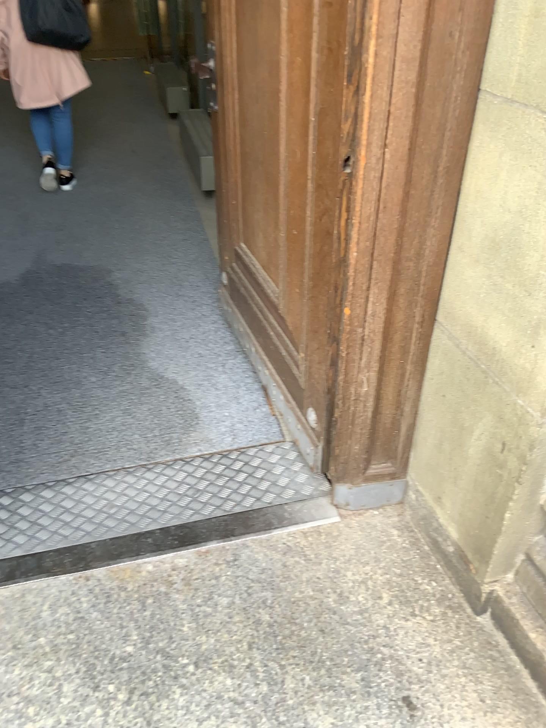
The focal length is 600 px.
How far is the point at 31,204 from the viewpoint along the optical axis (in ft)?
12.7

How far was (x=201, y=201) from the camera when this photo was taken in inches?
151

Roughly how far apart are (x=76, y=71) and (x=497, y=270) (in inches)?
129

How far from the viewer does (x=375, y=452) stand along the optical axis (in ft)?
5.46

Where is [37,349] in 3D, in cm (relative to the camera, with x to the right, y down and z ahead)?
(-100, -5, 255)

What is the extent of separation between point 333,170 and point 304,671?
3.72 feet

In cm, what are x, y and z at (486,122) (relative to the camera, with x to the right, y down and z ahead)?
(39, -44, 111)

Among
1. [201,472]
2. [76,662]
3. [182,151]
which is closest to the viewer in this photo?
[76,662]

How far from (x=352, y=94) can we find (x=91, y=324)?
1858mm

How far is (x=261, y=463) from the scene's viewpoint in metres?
1.97

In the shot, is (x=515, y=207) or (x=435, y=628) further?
(x=435, y=628)

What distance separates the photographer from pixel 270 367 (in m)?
2.08

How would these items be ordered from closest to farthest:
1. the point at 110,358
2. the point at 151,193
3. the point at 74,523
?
1. the point at 74,523
2. the point at 110,358
3. the point at 151,193

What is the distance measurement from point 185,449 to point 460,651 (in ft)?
3.41

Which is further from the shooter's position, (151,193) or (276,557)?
(151,193)

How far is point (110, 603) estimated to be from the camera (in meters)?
1.52

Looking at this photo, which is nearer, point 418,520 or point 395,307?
point 395,307

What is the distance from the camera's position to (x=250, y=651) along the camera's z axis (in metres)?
1.42

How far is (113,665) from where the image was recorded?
4.55 ft

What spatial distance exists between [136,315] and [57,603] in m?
1.50

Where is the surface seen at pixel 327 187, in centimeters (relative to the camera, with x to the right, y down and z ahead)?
(12, -40, 138)

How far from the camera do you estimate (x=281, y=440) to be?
2.06 metres

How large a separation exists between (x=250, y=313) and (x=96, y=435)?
0.69m
